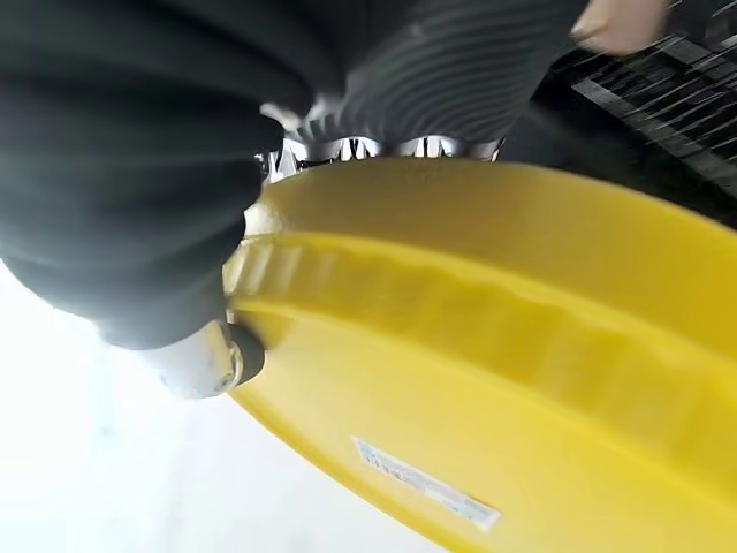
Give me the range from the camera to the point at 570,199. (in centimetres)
6.4 cm
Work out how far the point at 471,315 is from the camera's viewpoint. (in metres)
0.062 m
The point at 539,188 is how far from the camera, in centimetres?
6.6 cm
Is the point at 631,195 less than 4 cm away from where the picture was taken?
No
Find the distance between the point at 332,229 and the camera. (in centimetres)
7.3 cm
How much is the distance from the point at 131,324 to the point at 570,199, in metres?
0.083 m
